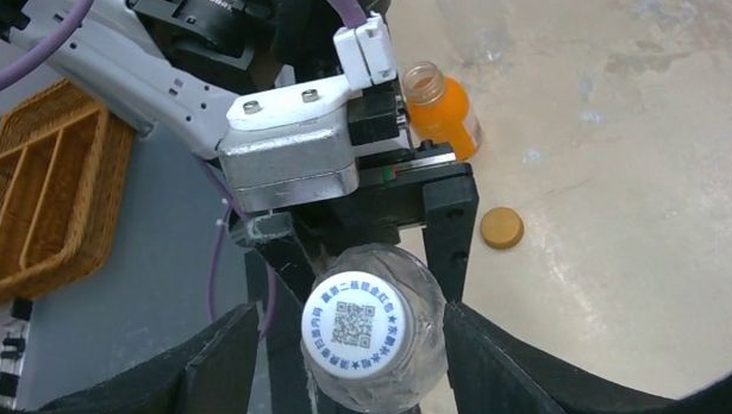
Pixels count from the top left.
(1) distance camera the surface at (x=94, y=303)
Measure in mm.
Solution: 704
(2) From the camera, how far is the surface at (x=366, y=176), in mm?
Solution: 216
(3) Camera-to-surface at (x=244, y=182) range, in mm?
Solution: 165
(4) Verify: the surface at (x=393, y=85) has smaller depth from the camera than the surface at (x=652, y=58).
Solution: Yes
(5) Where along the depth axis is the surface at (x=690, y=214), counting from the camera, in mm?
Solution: 437
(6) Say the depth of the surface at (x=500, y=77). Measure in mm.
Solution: 584
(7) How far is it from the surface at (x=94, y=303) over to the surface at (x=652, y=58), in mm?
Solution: 742
